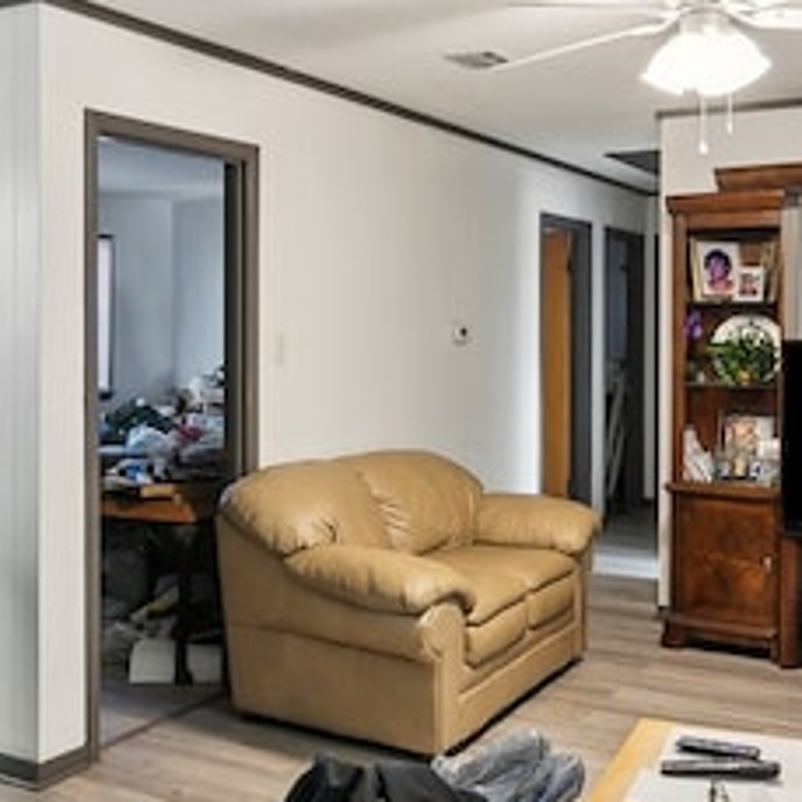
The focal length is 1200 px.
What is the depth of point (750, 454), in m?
5.457
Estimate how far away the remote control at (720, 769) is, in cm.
214.6
